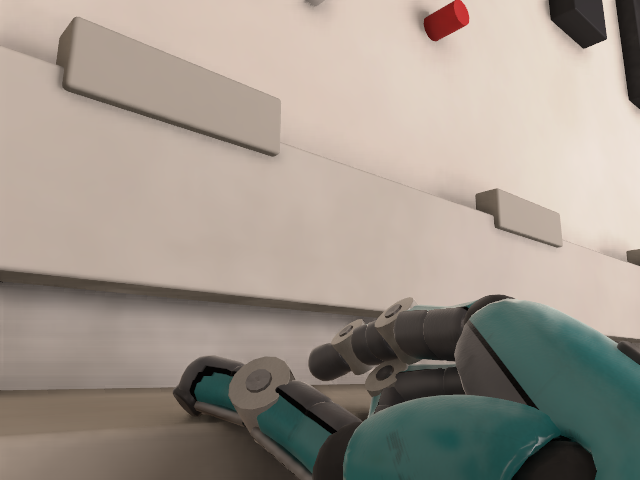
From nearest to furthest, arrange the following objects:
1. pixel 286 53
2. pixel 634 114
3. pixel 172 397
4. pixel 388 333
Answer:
pixel 388 333 < pixel 172 397 < pixel 286 53 < pixel 634 114

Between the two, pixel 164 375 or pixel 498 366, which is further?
pixel 164 375

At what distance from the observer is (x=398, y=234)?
1.057 ft

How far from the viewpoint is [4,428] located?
0.080 m

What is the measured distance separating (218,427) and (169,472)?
0.011 metres

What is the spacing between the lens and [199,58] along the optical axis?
29.7cm

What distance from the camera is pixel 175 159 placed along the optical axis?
0.758ft

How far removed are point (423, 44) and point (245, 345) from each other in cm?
29.9

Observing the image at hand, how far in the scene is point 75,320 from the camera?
9.11 inches

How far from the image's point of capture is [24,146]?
0.192 meters

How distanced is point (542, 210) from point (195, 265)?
319 millimetres

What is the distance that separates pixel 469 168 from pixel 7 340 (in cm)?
36.9

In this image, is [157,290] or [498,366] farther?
[157,290]

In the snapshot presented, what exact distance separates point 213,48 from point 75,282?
0.528ft

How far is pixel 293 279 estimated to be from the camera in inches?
10.36

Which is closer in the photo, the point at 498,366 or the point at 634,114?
the point at 498,366

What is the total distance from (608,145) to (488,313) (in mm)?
722

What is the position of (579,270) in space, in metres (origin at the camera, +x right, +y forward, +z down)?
(0.230, 0.483, 0.027)

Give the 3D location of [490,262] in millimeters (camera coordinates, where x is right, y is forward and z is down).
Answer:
(121, 386, 16)

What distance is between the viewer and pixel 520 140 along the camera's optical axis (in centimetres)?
53.7

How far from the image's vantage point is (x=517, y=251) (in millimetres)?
414

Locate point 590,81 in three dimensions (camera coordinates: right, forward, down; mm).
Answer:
(346, 697, -203)

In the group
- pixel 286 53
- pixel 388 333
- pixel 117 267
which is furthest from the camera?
pixel 286 53
